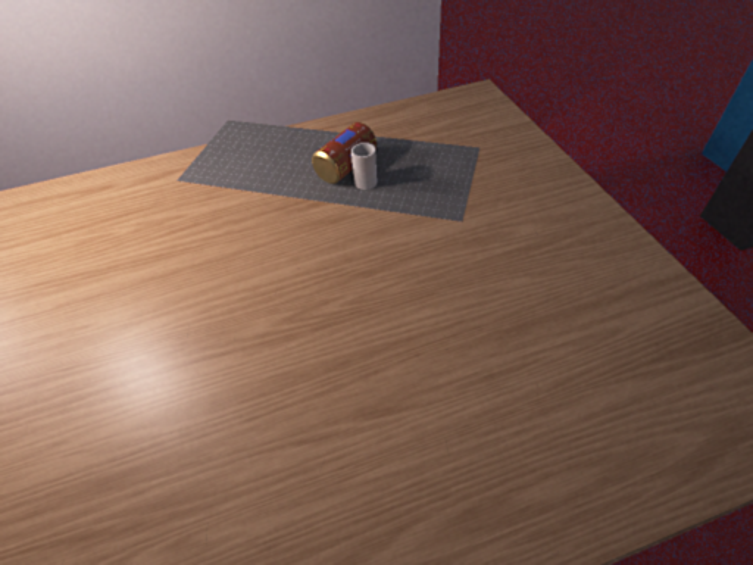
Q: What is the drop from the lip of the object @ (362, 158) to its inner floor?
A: 0.064 m.
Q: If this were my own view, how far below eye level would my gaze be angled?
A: 50°.
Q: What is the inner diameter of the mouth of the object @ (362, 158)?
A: 0.037 m.
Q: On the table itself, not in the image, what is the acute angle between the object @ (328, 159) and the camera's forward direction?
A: 40°.
